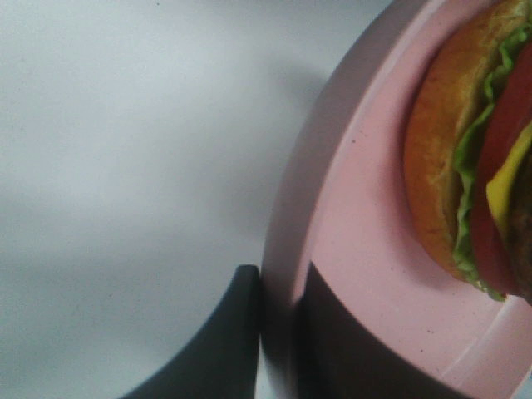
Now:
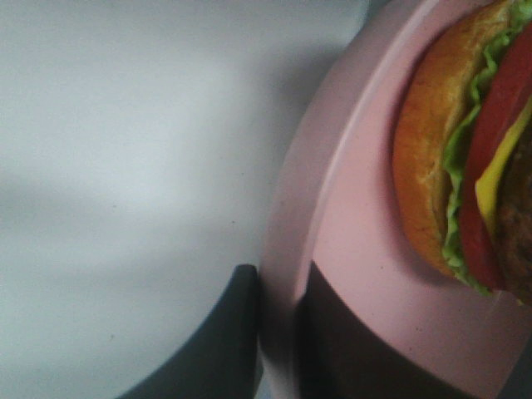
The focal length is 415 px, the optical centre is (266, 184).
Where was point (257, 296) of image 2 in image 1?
on the gripper
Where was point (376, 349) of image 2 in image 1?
on the gripper
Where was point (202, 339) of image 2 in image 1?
on the gripper
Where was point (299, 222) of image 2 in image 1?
moved
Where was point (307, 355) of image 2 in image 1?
on the gripper
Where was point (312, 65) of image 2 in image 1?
hidden
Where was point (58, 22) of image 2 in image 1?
out of view
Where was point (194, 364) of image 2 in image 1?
on the gripper
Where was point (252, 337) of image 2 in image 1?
on the gripper
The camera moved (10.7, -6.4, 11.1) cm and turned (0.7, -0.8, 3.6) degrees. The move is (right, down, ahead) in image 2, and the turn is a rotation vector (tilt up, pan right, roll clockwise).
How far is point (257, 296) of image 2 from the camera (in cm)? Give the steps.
In image 1: it moves with the camera, so can't triangulate
Depth ~ 10.1 cm
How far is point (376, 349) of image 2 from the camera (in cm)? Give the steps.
In image 1: it moves with the camera, so can't triangulate
Depth ~ 7.5 cm
